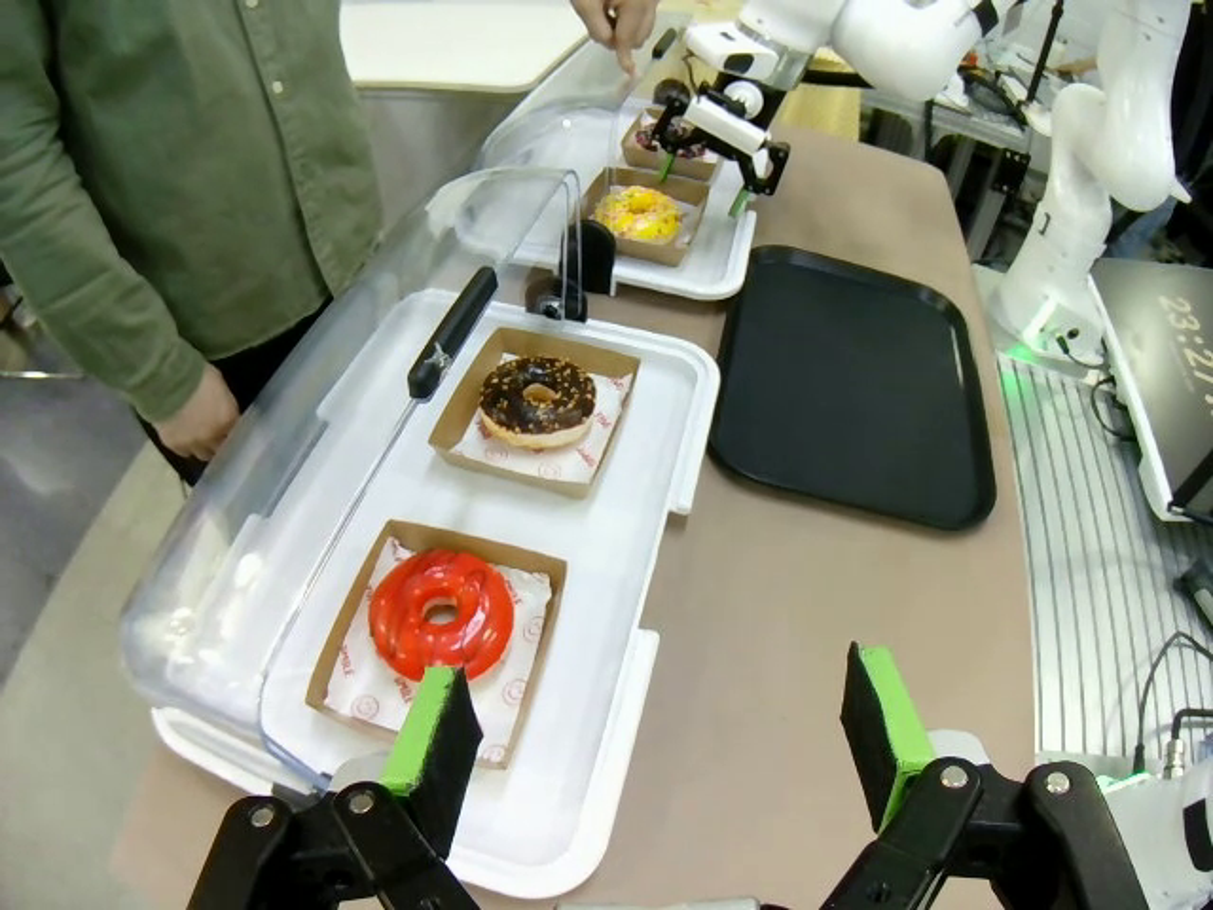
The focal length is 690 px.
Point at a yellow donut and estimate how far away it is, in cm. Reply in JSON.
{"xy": [637, 213], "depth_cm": 72.4}
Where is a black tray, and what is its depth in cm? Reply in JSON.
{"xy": [848, 406], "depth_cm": 60.0}
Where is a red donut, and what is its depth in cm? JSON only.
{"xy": [431, 579], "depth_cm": 42.1}
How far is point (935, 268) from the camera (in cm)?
76.8
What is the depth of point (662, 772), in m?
0.395
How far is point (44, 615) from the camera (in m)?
1.265
